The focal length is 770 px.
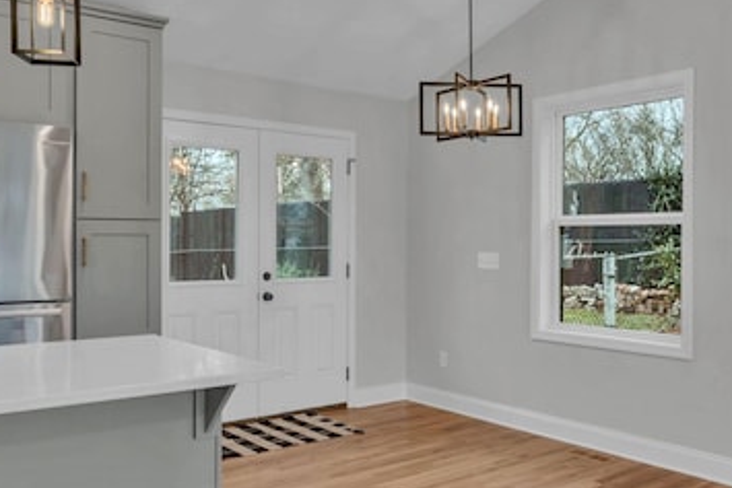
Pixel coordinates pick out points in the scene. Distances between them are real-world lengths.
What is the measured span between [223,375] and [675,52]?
3.24 meters

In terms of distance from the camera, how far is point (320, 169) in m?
5.63

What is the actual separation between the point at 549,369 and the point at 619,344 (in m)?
0.57

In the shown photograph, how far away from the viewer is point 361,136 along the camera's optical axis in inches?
229

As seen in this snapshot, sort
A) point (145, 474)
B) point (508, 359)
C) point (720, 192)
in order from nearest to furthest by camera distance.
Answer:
point (145, 474), point (720, 192), point (508, 359)

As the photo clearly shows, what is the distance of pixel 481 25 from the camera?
17.0 feet

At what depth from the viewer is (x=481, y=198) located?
539cm

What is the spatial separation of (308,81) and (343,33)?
56 cm

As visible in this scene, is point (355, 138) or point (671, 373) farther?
point (355, 138)

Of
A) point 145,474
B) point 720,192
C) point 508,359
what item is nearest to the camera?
point 145,474

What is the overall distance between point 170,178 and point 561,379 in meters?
2.80

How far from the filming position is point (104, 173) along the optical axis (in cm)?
418

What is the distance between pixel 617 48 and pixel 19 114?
3306 mm

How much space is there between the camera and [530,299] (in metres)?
5.01

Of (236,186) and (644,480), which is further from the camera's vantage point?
(236,186)

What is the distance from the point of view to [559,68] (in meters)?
4.82

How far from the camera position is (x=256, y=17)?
468cm

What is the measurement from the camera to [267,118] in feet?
17.5

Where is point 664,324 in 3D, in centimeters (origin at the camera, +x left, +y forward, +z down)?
(-173, 436, 46)

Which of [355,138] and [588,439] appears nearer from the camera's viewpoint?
[588,439]

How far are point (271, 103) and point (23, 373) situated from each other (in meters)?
3.47

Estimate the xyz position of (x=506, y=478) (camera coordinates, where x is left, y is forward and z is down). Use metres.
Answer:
(-0.75, 4.06, 1.25)

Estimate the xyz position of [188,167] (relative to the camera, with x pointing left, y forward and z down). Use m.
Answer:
(1.14, 5.02, -0.49)
